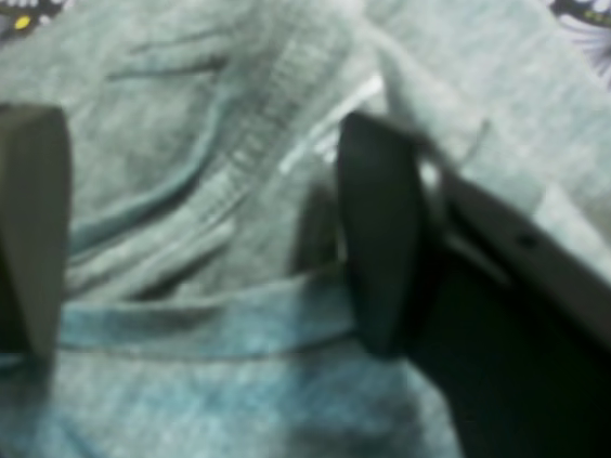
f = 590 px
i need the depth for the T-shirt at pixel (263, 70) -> 14.3 centimetres
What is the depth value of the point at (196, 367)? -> 13.5 centimetres
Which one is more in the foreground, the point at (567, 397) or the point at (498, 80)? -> The point at (567, 397)
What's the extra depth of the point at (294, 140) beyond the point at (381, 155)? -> 4.3 centimetres
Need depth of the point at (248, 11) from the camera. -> 14.9 centimetres
